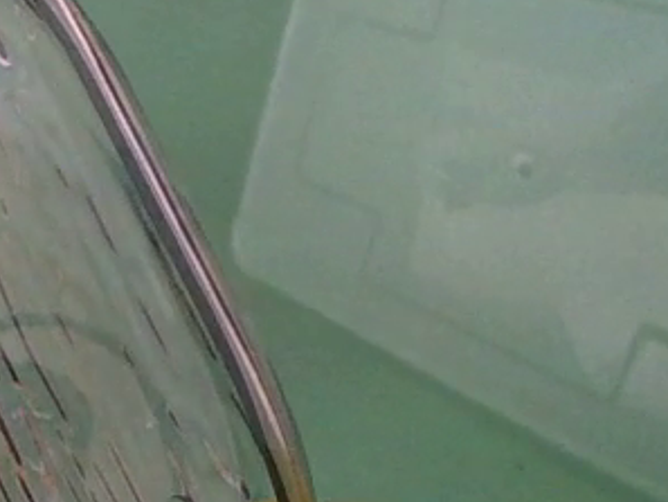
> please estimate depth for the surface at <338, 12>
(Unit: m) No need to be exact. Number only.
0.43
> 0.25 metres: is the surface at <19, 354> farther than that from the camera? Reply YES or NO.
NO
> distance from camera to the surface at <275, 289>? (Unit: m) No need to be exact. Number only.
0.46
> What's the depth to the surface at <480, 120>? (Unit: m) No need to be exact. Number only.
0.39
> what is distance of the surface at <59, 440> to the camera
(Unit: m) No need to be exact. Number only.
0.13
